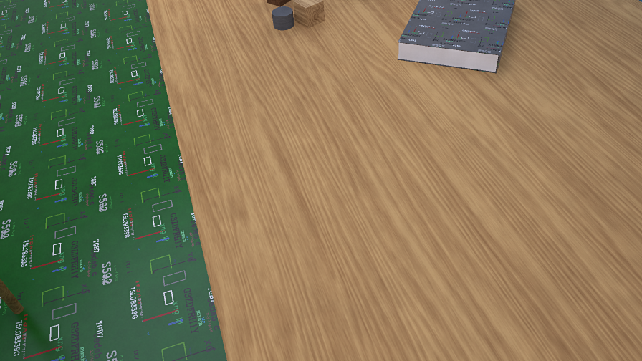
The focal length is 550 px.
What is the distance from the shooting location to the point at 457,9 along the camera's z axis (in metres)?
0.951

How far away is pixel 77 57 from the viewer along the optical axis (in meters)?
2.605

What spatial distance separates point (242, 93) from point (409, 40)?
0.284m

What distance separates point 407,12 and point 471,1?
0.389 ft

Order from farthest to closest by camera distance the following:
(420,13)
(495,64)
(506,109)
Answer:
1. (420,13)
2. (495,64)
3. (506,109)

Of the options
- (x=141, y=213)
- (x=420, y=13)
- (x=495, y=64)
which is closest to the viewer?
(x=495, y=64)

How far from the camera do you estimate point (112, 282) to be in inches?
64.26

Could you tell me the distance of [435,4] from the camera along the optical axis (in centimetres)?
97.0

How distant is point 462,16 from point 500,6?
75mm

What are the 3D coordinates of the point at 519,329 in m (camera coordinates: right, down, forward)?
(0.198, 0.149, 0.543)

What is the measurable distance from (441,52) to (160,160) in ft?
4.579

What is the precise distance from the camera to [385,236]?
641 millimetres

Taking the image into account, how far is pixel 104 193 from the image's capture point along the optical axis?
6.275 feet

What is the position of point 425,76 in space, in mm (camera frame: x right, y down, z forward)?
(167, -165, 869)

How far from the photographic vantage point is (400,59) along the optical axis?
908mm

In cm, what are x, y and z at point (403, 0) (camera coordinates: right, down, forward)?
(15.9, -35.0, 106.1)

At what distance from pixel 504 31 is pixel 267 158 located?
449 mm

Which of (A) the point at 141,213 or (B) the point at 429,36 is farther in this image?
(A) the point at 141,213

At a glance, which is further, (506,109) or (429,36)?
(429,36)

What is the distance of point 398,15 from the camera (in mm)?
1020

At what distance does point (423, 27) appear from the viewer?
3.003ft

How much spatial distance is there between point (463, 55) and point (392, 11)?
0.746 ft
